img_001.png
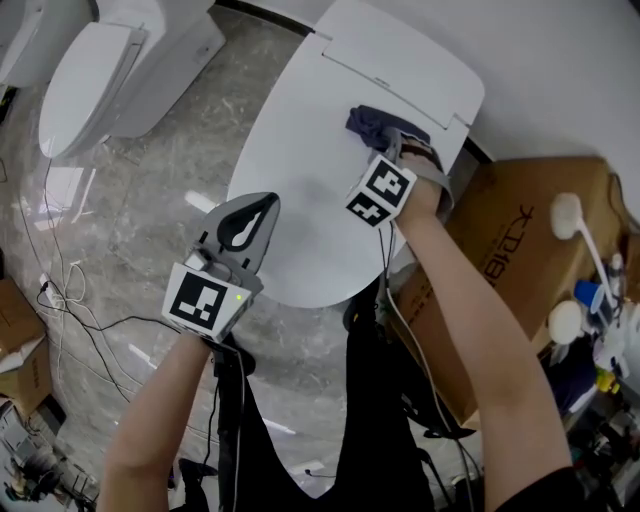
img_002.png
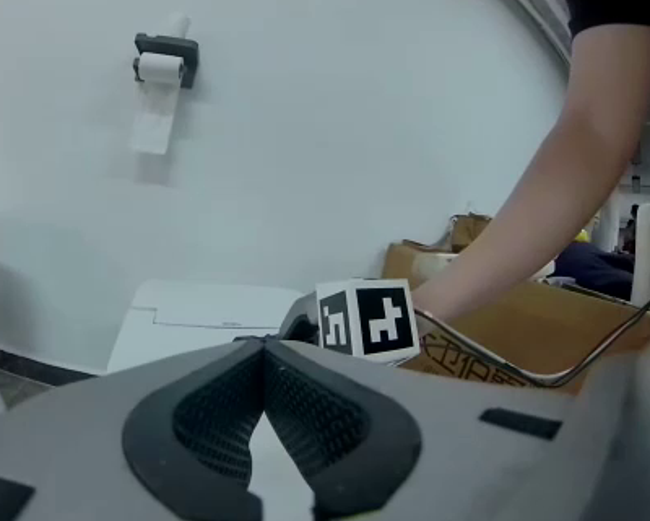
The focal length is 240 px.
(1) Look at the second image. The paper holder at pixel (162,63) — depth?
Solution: 0.367 metres
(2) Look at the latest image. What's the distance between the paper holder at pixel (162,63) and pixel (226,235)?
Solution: 0.477 metres
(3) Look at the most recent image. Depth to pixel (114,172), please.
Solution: 0.455 metres
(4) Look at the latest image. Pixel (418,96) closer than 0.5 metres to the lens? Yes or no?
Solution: No
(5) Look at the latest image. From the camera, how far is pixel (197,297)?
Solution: 0.460 metres
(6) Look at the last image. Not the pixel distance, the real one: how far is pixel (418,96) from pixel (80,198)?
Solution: 1.170 metres
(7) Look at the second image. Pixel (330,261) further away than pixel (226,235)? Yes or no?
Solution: Yes
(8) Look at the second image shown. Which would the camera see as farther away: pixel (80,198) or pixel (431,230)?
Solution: Pixel (431,230)
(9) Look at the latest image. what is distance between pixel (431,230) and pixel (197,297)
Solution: 0.872 metres
